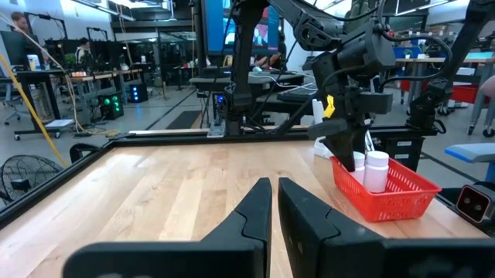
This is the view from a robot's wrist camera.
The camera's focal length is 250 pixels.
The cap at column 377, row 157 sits thirty-nine centimetres from the gripper's fingertips.
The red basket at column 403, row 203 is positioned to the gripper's right.
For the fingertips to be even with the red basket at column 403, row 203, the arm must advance twenty-two centimetres.
